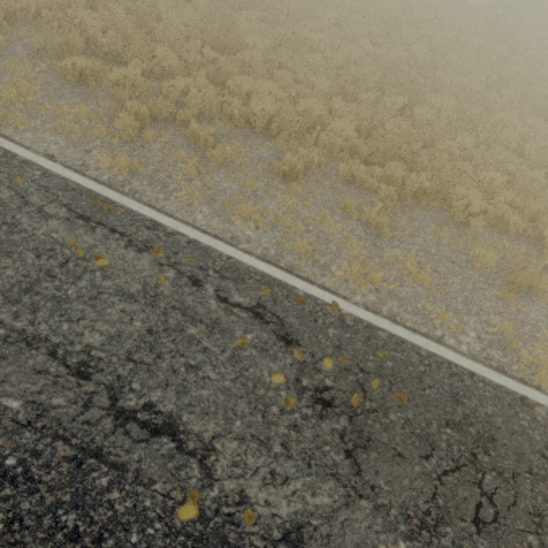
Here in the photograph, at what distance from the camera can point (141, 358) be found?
5501 millimetres

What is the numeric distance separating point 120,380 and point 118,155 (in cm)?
375

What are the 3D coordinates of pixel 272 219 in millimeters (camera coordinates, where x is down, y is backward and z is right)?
(-868, -7739, 2)

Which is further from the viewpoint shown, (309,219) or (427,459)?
(309,219)

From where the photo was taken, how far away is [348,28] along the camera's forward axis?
44.5 ft

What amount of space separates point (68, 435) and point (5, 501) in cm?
60

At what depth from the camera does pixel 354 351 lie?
6134 millimetres

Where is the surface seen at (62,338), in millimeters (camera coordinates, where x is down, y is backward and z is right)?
(570, -5471, -2041)

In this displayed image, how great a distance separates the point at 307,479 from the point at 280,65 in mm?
9811

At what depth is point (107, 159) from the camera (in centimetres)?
782

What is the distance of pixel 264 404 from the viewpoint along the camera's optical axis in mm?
5420

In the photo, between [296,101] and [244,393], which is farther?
[296,101]

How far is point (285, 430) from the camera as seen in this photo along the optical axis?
5.28 metres

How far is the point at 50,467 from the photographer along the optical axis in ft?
15.3

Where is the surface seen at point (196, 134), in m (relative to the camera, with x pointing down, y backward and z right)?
(-2.38, -8.57, -1.28)

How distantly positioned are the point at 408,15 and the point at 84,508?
16789mm

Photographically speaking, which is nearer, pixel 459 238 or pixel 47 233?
pixel 47 233

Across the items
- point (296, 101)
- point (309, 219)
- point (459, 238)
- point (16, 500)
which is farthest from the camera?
point (296, 101)

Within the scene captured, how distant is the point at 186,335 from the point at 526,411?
13.0 ft

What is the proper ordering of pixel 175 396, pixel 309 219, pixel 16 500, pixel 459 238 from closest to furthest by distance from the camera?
pixel 16 500 < pixel 175 396 < pixel 309 219 < pixel 459 238

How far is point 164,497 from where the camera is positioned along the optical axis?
4.68m

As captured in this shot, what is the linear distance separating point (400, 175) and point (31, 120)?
6.04 meters

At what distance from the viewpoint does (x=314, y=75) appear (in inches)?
461
